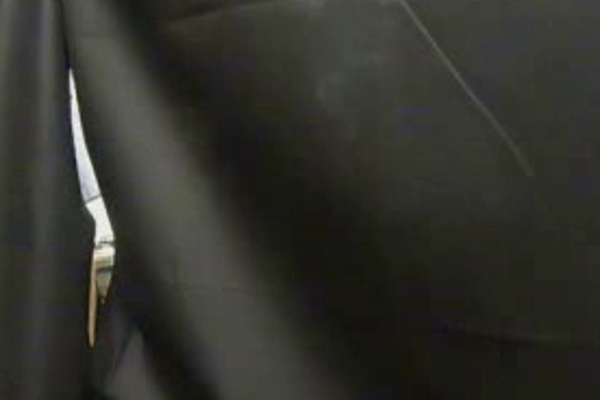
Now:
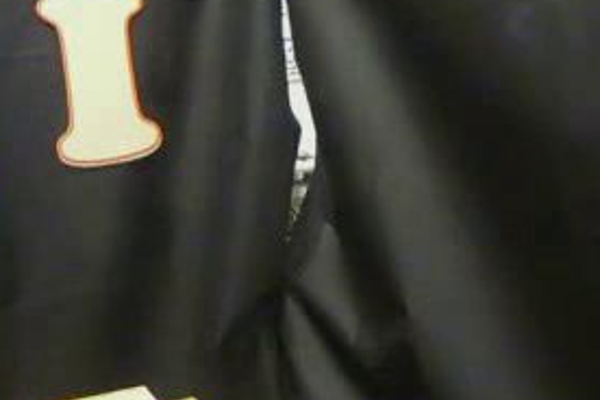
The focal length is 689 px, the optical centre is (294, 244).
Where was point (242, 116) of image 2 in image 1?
[29, 213]
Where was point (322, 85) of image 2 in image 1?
[116, 173]
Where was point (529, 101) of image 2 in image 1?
[343, 178]
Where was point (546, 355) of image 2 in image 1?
out of view
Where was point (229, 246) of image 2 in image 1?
[24, 357]
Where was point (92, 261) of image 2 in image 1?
out of view
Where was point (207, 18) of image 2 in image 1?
out of view
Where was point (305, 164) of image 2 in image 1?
[102, 263]
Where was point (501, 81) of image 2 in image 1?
[309, 157]
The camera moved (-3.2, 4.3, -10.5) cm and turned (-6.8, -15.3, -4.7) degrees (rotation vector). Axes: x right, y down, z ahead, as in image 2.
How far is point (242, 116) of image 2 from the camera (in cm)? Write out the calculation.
In image 1: (29, 213)
Lens distortion: too large to triangulate
Depth by eye ~ 113.0 cm
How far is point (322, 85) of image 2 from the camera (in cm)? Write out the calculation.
In image 1: (116, 173)
Lens distortion: too large to triangulate
Depth by eye ~ 106.6 cm
